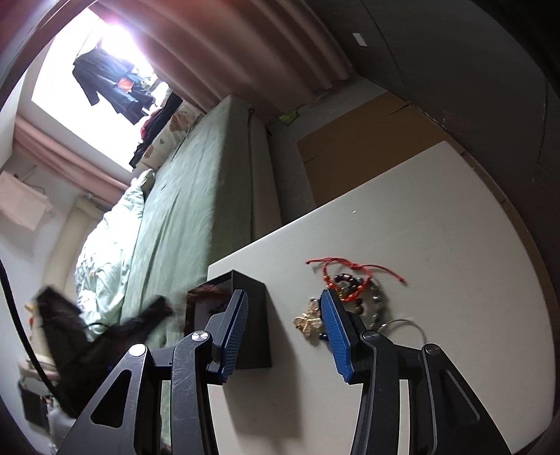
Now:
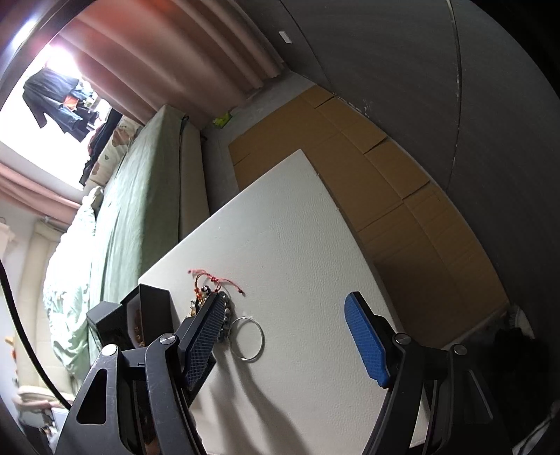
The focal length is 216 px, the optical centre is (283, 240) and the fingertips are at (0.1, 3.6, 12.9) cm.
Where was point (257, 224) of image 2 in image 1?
[412, 210]
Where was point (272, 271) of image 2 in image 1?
[441, 262]
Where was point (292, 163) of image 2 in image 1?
[440, 154]
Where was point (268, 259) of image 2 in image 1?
[434, 249]
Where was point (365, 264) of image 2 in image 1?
[529, 260]
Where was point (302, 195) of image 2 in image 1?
[461, 187]
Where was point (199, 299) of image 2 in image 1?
[333, 289]
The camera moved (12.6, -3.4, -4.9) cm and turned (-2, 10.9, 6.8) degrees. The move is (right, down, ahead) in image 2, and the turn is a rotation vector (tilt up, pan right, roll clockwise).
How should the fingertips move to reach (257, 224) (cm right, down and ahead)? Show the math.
In image 1: (412, 210)
Lens distortion: too large to triangulate
Estimated depth ≈ 26.9 cm
Right of the camera = (x − centre x) × depth ÷ focal length = (257 − 283) × 26.9 ÷ 216 = -3.2 cm
Down from the camera = (y − centre y) × depth ÷ focal length = (224 − 240) × 26.9 ÷ 216 = -2.0 cm
Offset = (right, down, depth) − fingertips = (-3.2, -2.0, 26.9) − (0.1, 3.6, 12.9) = (-3.3, -5.6, 14.0) cm
Between the fingers? no
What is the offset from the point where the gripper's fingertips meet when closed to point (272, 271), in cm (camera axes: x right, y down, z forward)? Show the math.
In image 1: (441, 262)
Lens distortion: too large to triangulate
Estimated depth ≈ 23.5 cm
Right of the camera = (x − centre x) × depth ÷ focal length = (272 − 283) × 23.5 ÷ 216 = -1.2 cm
Down from the camera = (y − centre y) × depth ÷ focal length = (271 − 240) × 23.5 ÷ 216 = 3.4 cm
Offset = (right, down, depth) − fingertips = (-1.2, 3.4, 23.5) − (0.1, 3.6, 12.9) = (-1.3, -0.2, 10.6) cm
Between the fingers? no
